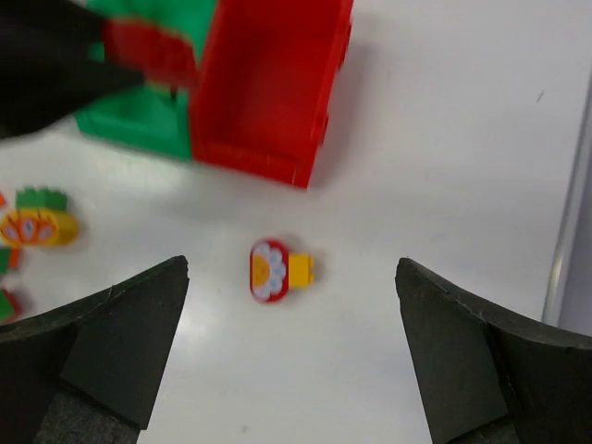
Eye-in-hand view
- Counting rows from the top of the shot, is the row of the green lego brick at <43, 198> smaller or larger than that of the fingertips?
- Smaller.
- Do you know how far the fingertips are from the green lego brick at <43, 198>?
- About 35.2 centimetres.
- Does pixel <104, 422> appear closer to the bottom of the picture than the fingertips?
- Yes.
